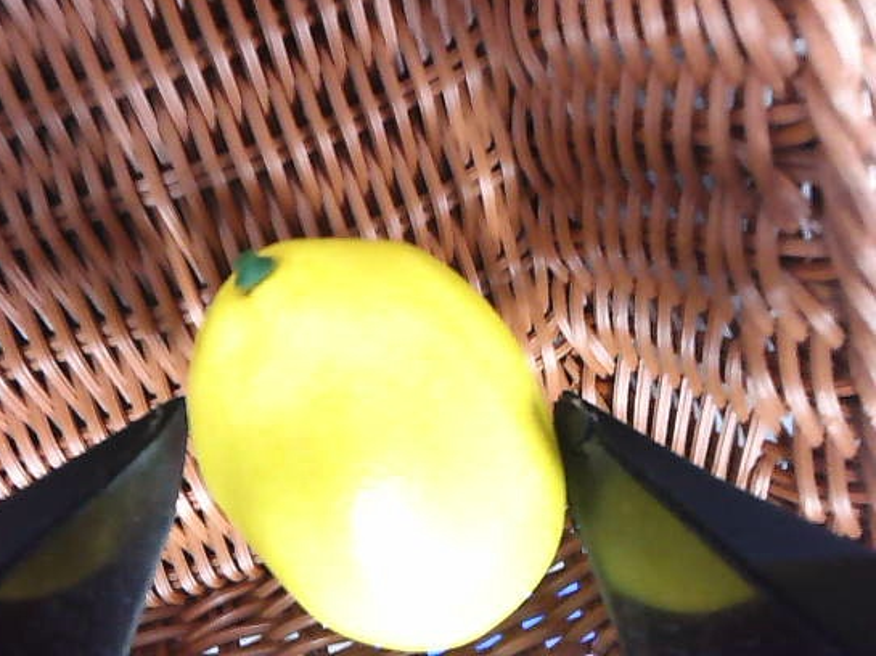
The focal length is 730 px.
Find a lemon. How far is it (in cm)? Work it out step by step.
Position in the image: (373, 434)
Edge pixels: (238, 267), (518, 603)
Apparent size = √((518 − 238)² + (603 − 267)²) = 437 px
Real size ≈ 6.9 cm
Depth = focal length × real size ÷ apparent size = 730 × 6.9 ÷ 437 = 11.5 cm
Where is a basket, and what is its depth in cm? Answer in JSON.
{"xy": [595, 92], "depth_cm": 13.0}
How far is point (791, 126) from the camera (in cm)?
10.8
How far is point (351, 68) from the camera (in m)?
0.143
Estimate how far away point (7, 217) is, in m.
0.146
